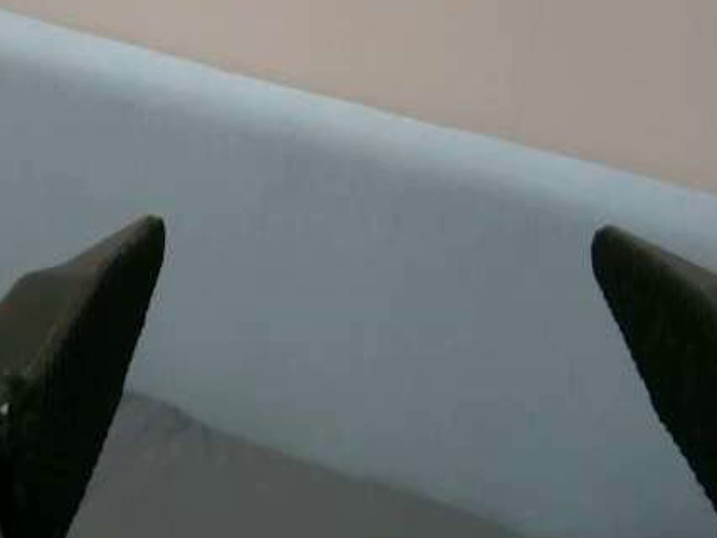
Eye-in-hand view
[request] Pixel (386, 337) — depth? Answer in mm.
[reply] In camera coordinates, pixel (386, 337) has a depth of 732 mm.
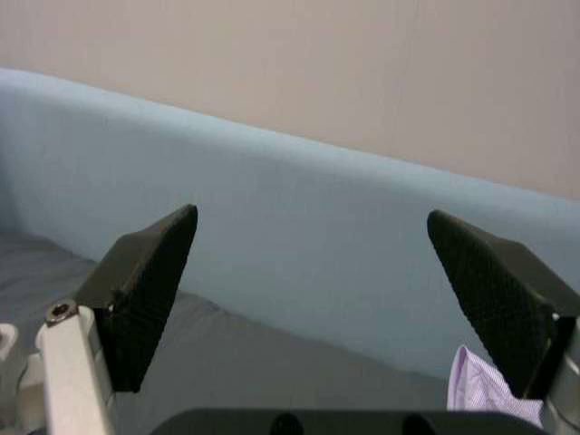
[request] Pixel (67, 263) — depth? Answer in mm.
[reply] In camera coordinates, pixel (67, 263) has a depth of 791 mm.
